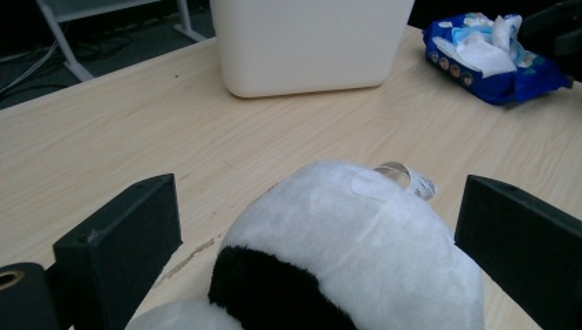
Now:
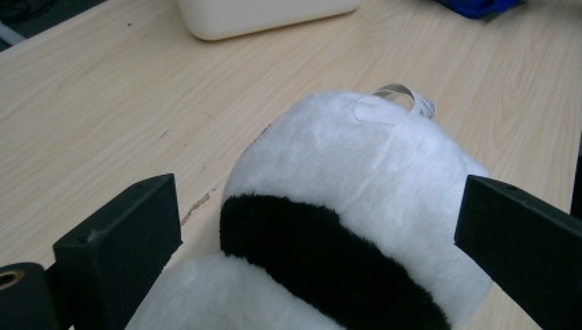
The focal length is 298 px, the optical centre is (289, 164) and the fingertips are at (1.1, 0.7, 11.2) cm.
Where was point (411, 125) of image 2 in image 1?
[401, 204]
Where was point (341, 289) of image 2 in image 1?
out of view
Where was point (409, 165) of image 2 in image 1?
[393, 242]
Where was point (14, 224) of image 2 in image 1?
[34, 240]
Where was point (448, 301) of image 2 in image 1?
out of view
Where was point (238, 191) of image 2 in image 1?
[233, 243]
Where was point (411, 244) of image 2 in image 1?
[385, 322]
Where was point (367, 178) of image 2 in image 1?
[350, 248]
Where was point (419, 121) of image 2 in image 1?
[411, 201]
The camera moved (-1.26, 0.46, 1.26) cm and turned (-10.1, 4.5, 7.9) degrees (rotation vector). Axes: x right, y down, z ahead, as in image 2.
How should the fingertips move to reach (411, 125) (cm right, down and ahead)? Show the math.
In image 1: (401, 204)
Lens distortion: small
Without the rotation = (401, 204) rotated by (10.1, -4.5, -7.9) degrees = (375, 137)
Disparity in x = 375 - 411 = -36 px
Pixels from centre = 375 - 289 = 86 px
Depth = (focal length * move right - pixels from centre * move ahead) / disparity = (298 * (-1.26) - 86 * 1.26) / (-36) = (-375.48 - 108.36) / (-36) = -483.84 / (-36) = 13.4 cm
Right of the camera = (x - centre x) * depth / focal length = (411 - 289) * 13.4 / 298 = 5.5 cm
Down from the camera = (y - centre y) * depth / focal length = (125 - 164) * 13.4 / 298 = -1.8 cm
From the fingertips = (right, down, depth) - fingertips = (5.5, -1.8, 13.4) - (1.1, 0.7, 11.2) = (4.4, -2.5, 2.2) cm
Between the fingers? no
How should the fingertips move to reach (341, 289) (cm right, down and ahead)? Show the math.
In image 1: out of view, so can't triangulate
Depth ~ 12.1 cm
Right of the camera = (x - centre x) * depth / focal length = (341 - 289) * 12.1 / 298 = 2.1 cm
Down from the camera = (y - centre y) * depth / focal length = (289 - 164) * 12.1 / 298 = 5.1 cm
From the fingertips = (right, down, depth) - fingertips = (2.1, 5.1, 12.1) - (1.1, 0.7, 11.2) = (1.0, 4.4, 0.9) cm
Between the fingers? no
